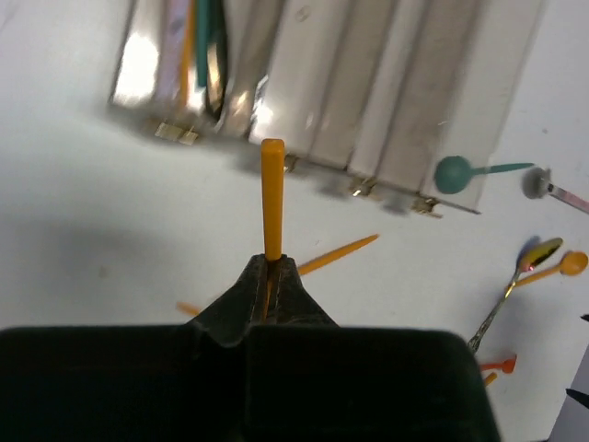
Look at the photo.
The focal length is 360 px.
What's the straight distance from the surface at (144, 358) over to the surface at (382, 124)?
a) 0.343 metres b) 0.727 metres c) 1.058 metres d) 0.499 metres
a
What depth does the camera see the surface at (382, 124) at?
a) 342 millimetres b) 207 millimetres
a
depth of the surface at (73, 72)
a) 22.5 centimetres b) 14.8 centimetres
a
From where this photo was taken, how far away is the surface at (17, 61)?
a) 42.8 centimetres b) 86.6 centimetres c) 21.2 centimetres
c
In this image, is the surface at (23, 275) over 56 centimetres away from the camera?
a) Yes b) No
b
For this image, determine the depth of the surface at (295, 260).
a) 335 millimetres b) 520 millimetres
a
